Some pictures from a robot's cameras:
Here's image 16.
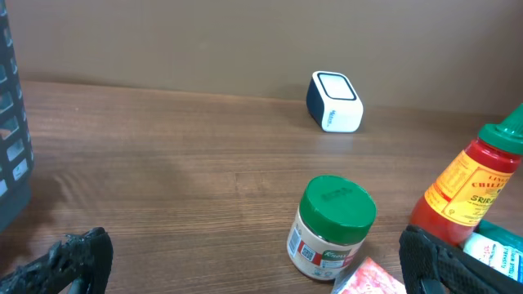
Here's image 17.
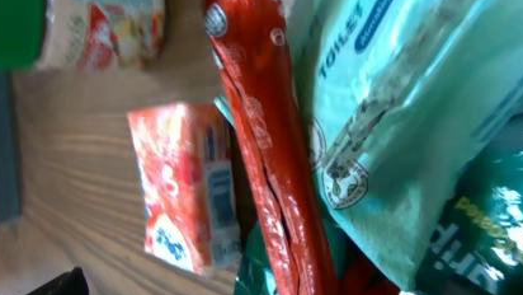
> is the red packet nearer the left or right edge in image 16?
right
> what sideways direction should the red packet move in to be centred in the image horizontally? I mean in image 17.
right
